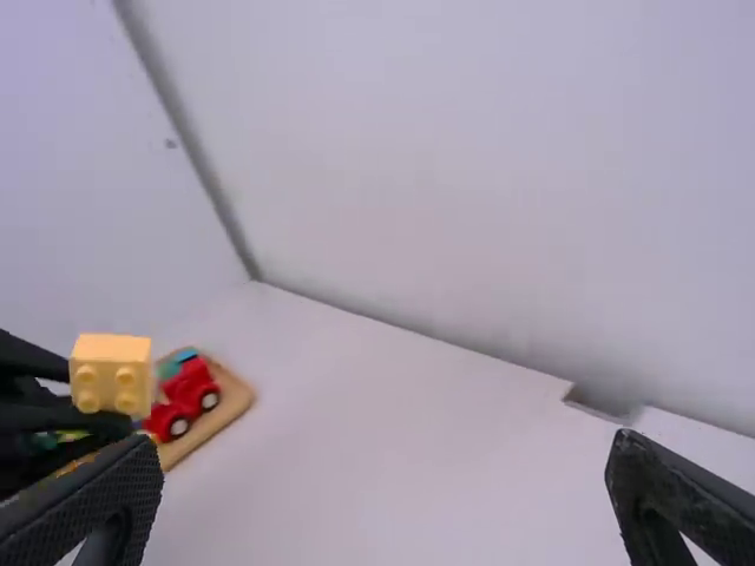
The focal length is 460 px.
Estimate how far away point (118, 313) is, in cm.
81.9
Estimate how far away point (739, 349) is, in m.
0.342
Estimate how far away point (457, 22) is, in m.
0.378
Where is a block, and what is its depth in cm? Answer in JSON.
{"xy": [109, 364], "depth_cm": 21.5}
